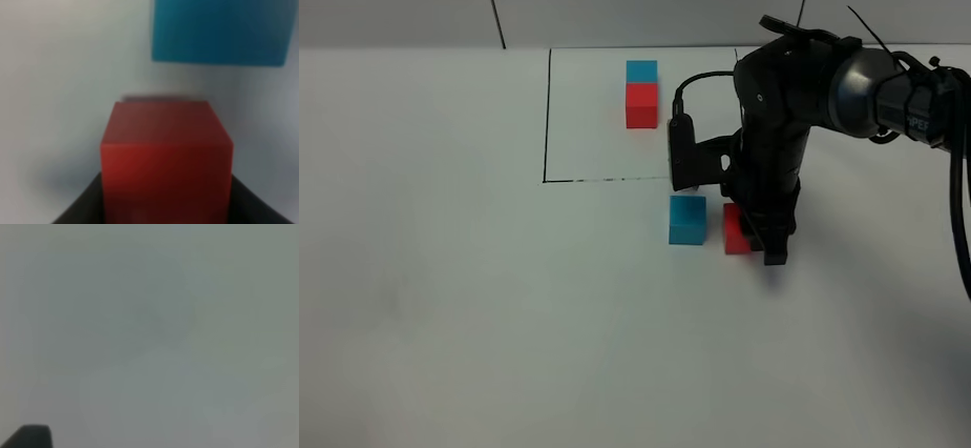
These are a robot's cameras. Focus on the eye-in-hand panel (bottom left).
Range to the spot at pixel (88, 348)?
Options: 0.362 m | 0.166 m | 0.788 m | 0.076 m
Answer: 0.362 m
Range to the spot at pixel (52, 387)?
Options: 0.350 m | 0.761 m
Answer: 0.350 m
Range to the spot at pixel (54, 421)?
Options: 0.619 m | 0.339 m
Answer: 0.339 m
Range to the spot at pixel (159, 320)?
Options: 0.641 m | 0.367 m | 1.120 m | 0.210 m
Answer: 0.367 m
Range to the spot at pixel (250, 295)?
Options: 1.493 m | 0.743 m | 0.370 m
Answer: 0.370 m
Range to the spot at pixel (270, 316)?
Options: 0.880 m | 0.563 m | 0.231 m | 0.360 m
Answer: 0.360 m
For this image, determine the depth of the spot at pixel (219, 365).
Options: 0.347 m | 0.537 m
Answer: 0.347 m
